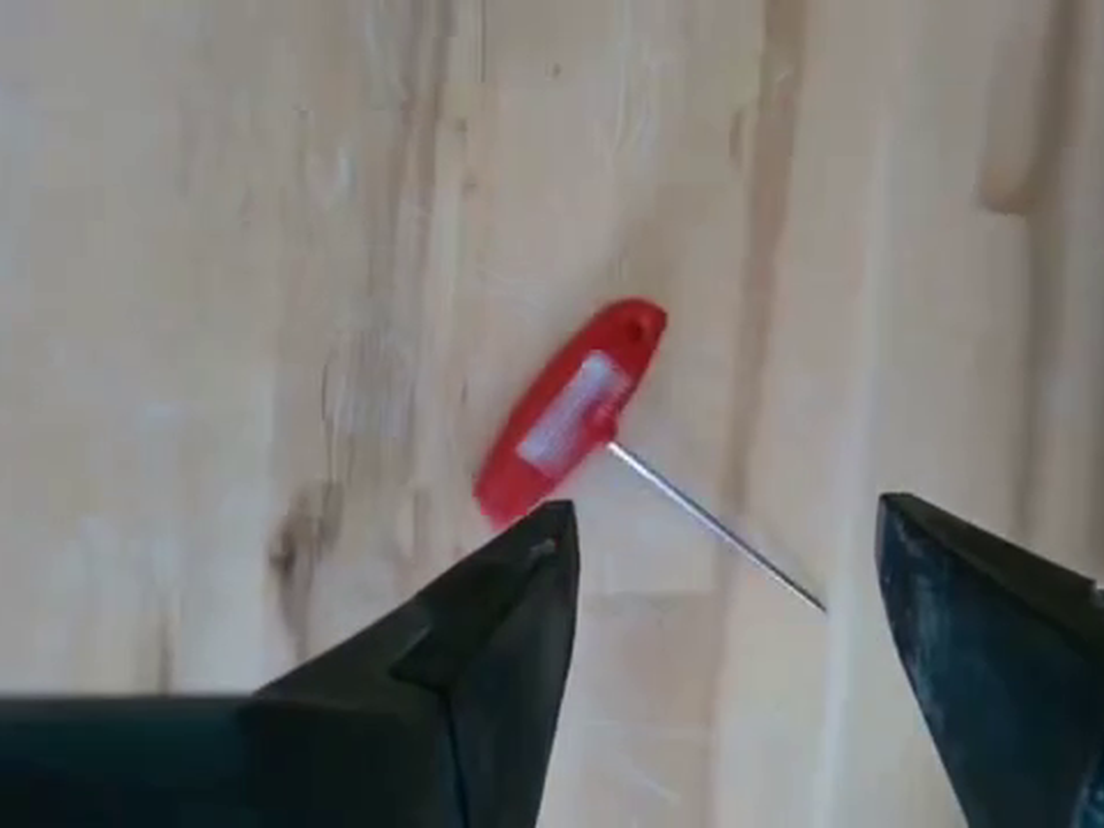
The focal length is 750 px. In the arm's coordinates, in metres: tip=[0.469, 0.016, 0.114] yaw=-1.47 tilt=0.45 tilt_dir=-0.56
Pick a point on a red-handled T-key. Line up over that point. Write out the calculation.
Red-handled T-key: pixel (569, 410)
Spot straight below the gripper: (577, 472)
Offset right in the picture ~ -0.002 m
Offset up in the picture ~ 0.018 m
Picture right, in the arm's axes = (cos(yaw), sin(yaw)) = (cos(-1.47), sin(-1.47)) = (0.101, -0.995)
Picture up, in the arm's axes = (-sin(yaw), cos(yaw)) = (0.995, 0.101)
Move = offset right * picture right + offset up * picture up = -0.002 * (0.101, -0.995) + 0.018 * (0.995, 0.101) = (0.018, 0.004) m
Target = tip + move = (0.469, 0.016) + (0.018, 0.004) = (0.487, 0.020) m
Distance to move = sqrt(0.018**2 + 0.004**2) = 0.018 m
Lined up before moving (within 0.02 m)? 0.018 < 0.02, so yes
